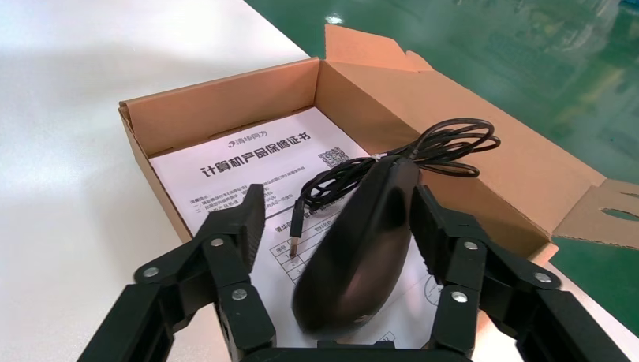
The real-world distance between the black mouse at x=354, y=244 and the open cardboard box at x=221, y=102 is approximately eighteen centimetres.
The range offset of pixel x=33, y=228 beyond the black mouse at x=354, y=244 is eight centimetres.
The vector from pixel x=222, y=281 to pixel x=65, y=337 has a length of fourteen centimetres.
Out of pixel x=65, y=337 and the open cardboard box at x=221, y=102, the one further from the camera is the open cardboard box at x=221, y=102.
